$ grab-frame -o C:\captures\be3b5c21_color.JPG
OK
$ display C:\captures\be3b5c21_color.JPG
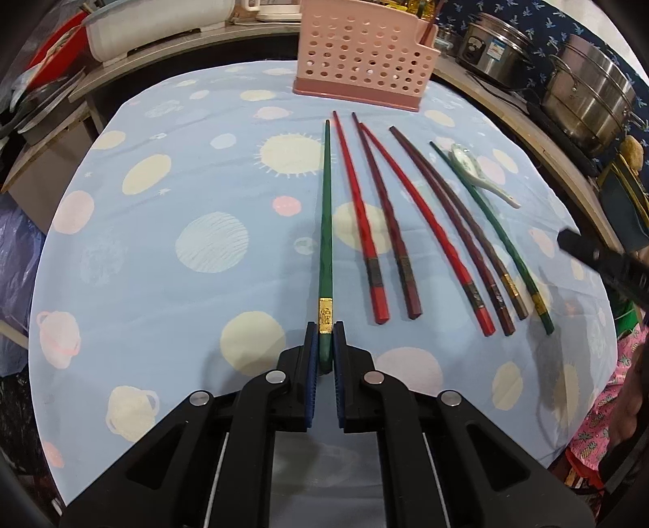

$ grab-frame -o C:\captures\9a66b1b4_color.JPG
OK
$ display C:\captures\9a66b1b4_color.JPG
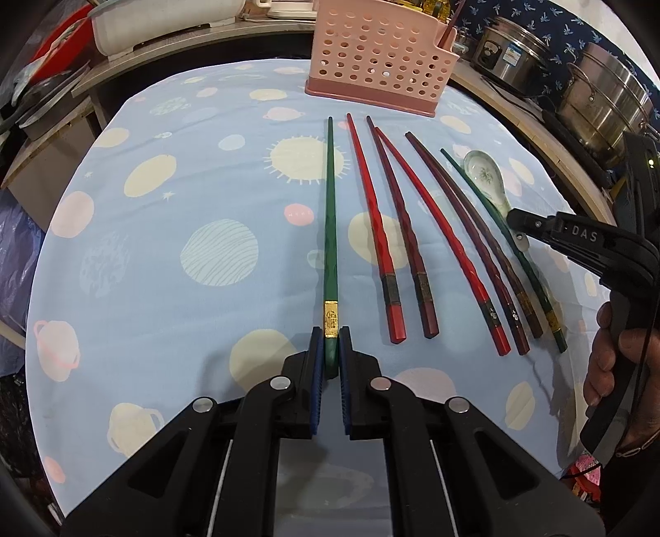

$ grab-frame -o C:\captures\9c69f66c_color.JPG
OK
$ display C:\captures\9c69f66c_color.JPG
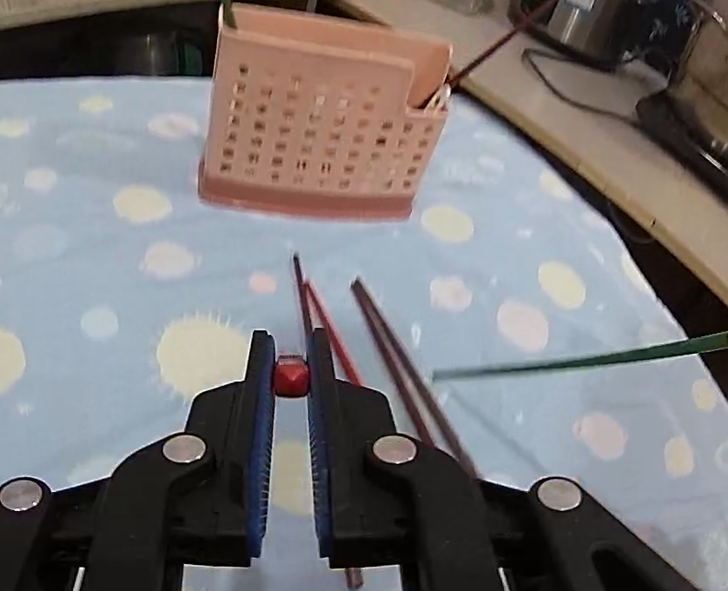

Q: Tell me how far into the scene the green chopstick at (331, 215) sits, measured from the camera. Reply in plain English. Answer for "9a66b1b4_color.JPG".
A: 17 cm.
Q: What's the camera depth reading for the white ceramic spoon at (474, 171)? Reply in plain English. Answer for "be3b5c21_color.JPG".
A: Looks like 24 cm.
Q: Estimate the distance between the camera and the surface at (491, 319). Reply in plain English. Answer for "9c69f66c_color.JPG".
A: Depth: 42 cm.
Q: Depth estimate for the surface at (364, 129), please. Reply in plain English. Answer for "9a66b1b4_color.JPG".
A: It's about 24 cm away.
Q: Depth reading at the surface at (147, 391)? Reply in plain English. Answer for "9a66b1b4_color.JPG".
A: Around 10 cm.
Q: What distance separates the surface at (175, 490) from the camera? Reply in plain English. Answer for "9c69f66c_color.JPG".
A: The camera is 7 cm from the surface at (175, 490).
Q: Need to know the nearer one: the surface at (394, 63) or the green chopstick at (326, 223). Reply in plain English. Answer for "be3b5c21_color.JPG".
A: Looks like the green chopstick at (326, 223).
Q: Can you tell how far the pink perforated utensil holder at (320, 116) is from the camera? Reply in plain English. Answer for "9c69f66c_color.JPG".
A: It's 37 cm away.
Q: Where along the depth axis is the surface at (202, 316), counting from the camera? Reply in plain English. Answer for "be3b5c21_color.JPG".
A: It's roughly 13 cm from the lens.
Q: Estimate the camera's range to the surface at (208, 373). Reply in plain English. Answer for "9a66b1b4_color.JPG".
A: About 11 cm from the camera.
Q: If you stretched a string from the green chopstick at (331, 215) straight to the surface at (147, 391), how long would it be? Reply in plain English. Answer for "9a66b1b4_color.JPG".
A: Around 16 cm.
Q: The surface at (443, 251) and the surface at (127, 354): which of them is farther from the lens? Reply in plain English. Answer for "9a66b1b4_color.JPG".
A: That's the surface at (443, 251).
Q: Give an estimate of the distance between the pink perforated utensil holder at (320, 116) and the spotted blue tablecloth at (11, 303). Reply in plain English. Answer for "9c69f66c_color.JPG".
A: Around 25 cm, point to point.
